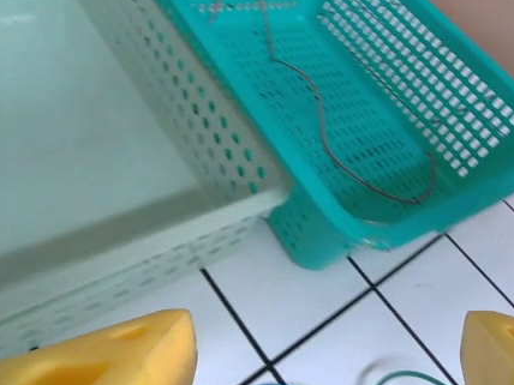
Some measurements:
- Which half of the frame is the better place to drop a tool that must not touch the part of the teal basket near (411, 90), right or left?
= left
- Would pulling the pale mint basket near (88, 192) to the left bring it closer to the centre of the photo?
= no
